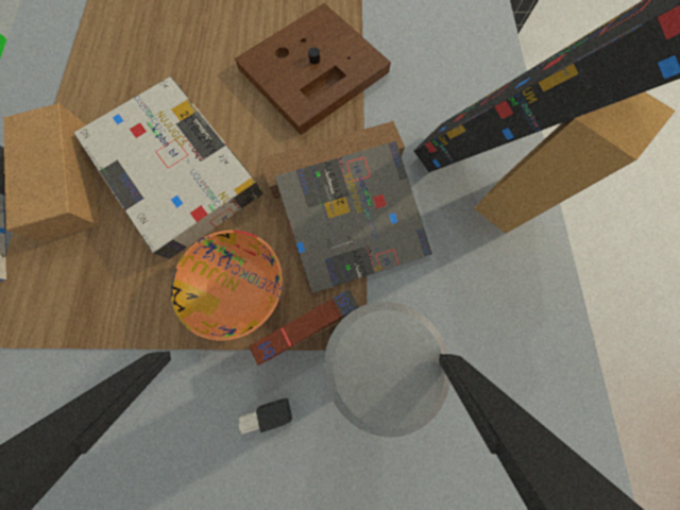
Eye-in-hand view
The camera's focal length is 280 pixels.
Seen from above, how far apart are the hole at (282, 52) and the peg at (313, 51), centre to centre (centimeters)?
4
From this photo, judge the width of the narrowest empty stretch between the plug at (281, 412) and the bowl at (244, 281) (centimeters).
6
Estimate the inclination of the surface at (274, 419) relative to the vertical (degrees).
90
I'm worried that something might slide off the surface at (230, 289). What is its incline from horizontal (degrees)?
0
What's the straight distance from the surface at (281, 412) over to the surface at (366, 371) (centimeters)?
14
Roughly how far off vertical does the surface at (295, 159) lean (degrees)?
90
